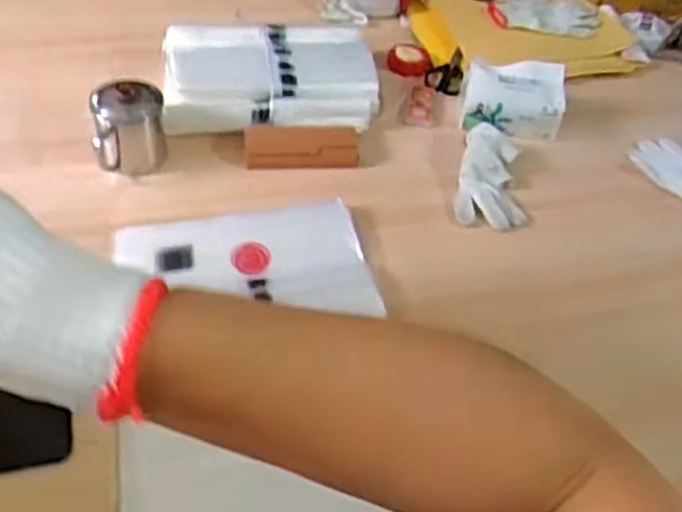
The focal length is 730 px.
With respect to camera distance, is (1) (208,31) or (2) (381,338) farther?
(1) (208,31)

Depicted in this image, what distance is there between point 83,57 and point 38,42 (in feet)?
0.245

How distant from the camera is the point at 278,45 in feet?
3.464

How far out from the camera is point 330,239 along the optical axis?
85.8 centimetres

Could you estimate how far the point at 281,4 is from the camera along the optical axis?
124.7cm

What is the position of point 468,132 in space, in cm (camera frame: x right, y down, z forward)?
(17.8, -17.3, 101.3)

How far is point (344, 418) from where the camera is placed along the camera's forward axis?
0.852 feet

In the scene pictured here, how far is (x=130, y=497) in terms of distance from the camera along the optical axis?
2.147 feet

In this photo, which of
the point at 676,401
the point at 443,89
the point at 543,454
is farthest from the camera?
the point at 443,89

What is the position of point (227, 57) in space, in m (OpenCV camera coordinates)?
(-0.161, -0.280, 1.026)

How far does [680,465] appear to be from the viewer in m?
1.038

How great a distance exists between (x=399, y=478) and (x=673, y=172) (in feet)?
2.860

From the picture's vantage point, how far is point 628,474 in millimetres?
284

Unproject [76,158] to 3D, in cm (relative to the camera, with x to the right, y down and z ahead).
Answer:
(-34.6, -12.8, 95.0)

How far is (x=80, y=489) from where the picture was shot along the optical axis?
2.180ft

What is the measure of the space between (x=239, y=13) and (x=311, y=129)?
381mm

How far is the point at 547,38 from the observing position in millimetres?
1206

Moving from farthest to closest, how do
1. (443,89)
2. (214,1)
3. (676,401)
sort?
(214,1)
(443,89)
(676,401)

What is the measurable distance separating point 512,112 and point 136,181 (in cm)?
52.4

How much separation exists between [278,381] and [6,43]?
103.8 centimetres

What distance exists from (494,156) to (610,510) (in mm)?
746

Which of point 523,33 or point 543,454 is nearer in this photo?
point 543,454
